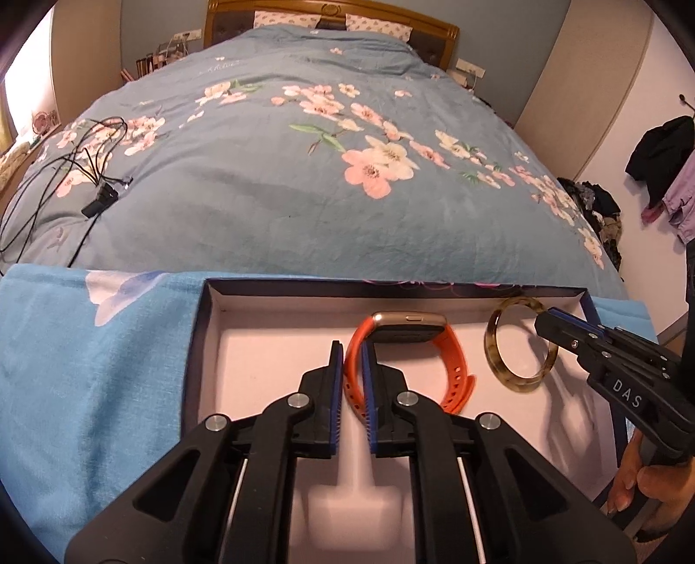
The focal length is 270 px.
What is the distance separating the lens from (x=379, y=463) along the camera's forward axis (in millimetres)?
108

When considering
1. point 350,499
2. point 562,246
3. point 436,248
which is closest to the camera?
point 350,499

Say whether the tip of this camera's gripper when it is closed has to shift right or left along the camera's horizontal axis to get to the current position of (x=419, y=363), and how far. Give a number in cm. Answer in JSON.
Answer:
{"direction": "right", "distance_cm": 3.9}

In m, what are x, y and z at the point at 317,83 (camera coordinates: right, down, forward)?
(-0.078, -0.467, 0.508)

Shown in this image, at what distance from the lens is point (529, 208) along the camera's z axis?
18.31 inches

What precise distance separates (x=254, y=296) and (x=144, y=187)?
0.285 m

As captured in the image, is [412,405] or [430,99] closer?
[412,405]

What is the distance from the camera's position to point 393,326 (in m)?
0.127

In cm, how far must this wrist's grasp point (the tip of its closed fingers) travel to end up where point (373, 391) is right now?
5.0

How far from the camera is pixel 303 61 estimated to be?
68.5 centimetres

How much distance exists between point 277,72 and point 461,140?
51.7 centimetres

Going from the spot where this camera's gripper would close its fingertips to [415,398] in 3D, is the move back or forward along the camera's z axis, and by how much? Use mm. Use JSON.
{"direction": "back", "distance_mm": 56}

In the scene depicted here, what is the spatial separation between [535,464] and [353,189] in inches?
12.17

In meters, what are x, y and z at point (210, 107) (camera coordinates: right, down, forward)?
(-0.264, -0.326, 0.376)

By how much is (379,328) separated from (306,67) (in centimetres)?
81.5

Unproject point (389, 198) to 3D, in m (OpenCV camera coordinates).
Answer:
(0.048, -0.099, 0.316)

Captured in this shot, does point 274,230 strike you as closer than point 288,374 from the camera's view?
No

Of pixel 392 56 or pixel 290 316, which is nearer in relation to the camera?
pixel 290 316

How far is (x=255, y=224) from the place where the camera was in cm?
27.0

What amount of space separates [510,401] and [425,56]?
206.8 centimetres

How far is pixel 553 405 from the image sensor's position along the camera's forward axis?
13.9 centimetres

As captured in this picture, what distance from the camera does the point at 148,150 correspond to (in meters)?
0.355

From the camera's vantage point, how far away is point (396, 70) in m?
1.036

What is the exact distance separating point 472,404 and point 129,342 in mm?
198

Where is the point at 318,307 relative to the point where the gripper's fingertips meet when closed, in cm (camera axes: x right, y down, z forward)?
(-1.7, -2.0, 0.9)

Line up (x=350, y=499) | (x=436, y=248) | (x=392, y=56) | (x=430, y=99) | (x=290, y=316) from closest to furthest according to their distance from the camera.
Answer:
(x=350, y=499) < (x=290, y=316) < (x=436, y=248) < (x=430, y=99) < (x=392, y=56)

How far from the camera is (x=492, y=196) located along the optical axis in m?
0.424
